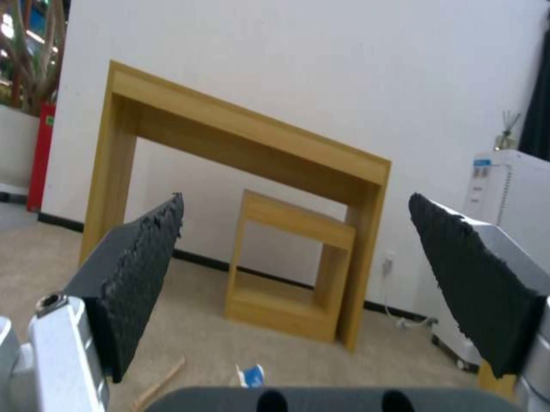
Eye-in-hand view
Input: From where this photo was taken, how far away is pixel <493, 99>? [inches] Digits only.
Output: 84.1
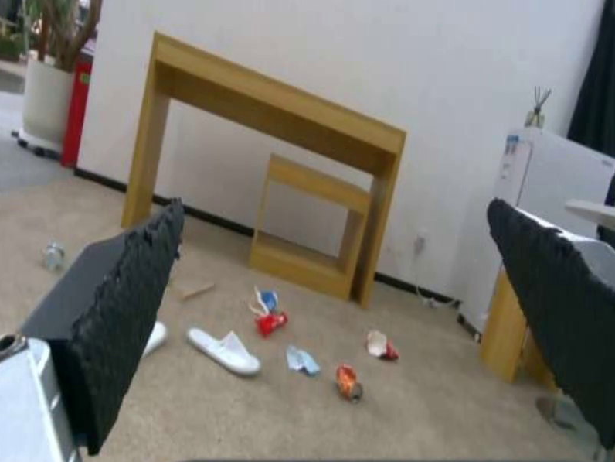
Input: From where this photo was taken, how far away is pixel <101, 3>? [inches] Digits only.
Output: 99.8
